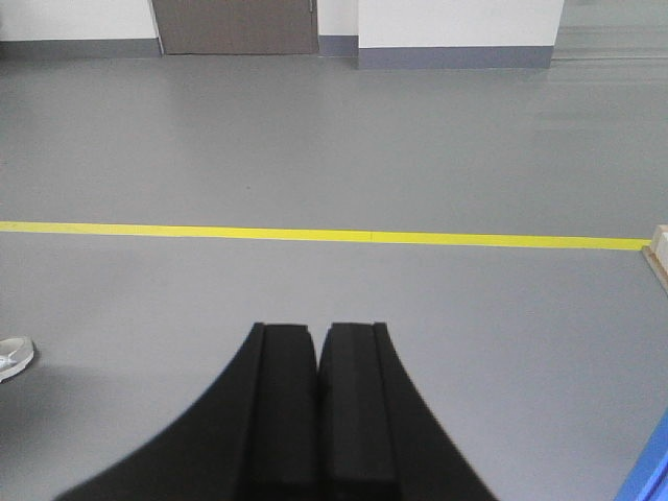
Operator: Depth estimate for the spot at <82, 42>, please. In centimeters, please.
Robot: 306.4 centimeters
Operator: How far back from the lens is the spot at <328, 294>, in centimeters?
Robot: 137.6 centimeters
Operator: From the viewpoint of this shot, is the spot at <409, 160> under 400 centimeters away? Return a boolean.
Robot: True
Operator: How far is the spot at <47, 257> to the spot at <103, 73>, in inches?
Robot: 64.8 inches
